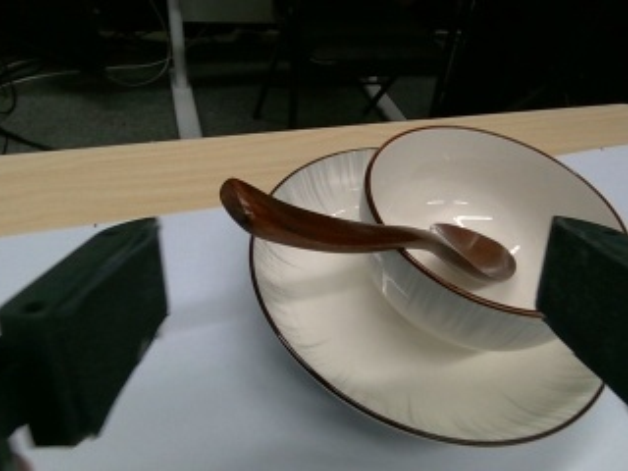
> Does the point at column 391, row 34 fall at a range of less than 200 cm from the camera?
yes
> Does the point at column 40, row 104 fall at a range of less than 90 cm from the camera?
no
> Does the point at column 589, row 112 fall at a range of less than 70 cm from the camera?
yes
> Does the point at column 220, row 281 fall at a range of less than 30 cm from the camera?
yes
